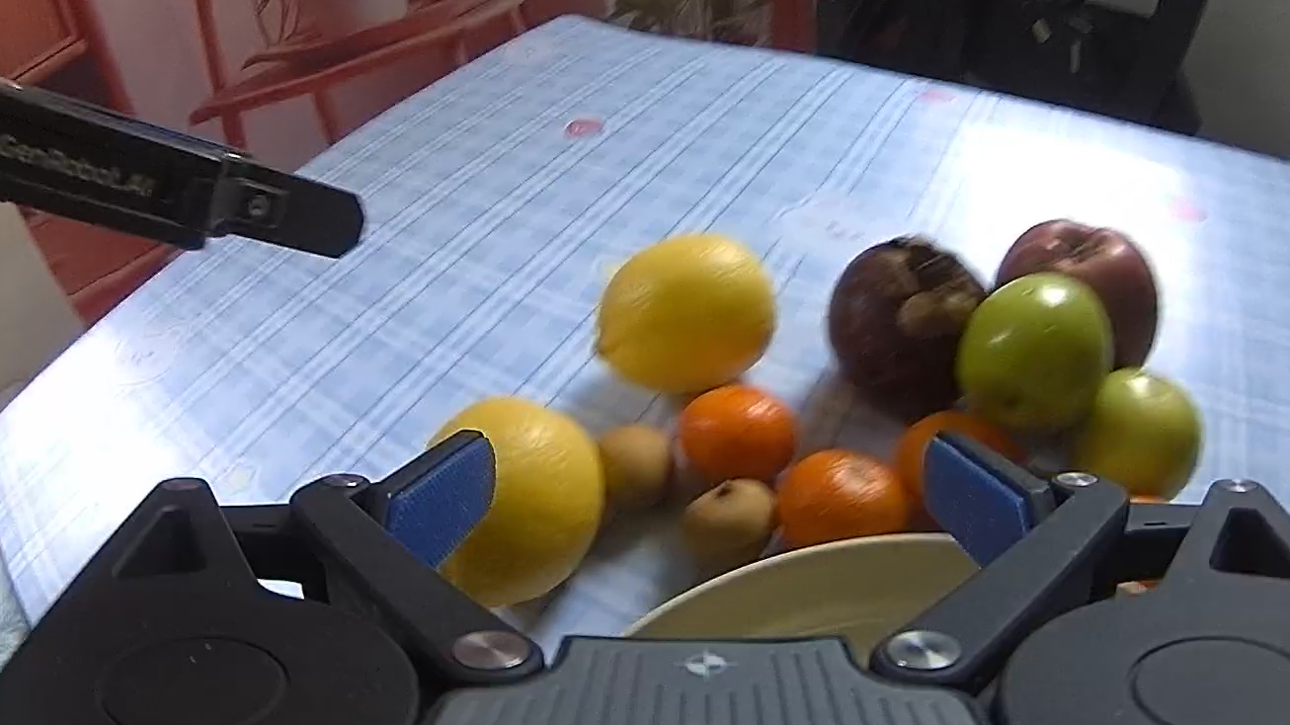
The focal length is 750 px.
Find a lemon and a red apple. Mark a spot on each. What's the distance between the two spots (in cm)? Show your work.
Lemon: pixel (686, 315), depth ≈ 23.2 cm
Red apple: pixel (1103, 258), depth ≈ 21.2 cm
Difference across the image ≈ 13.3 cm
Depth difference = 23.2 − 21.2 = 2.0 cm
Total distance = √(difference across the image² + depth difference²) = √(13.3² + 2.0²) = 13.4 cm
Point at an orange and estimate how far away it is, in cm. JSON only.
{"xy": [840, 494], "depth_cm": 18.5}
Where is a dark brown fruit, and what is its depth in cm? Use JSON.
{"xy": [906, 297], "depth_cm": 21.4}
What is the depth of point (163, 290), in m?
0.346
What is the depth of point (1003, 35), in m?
0.983
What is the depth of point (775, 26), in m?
1.130
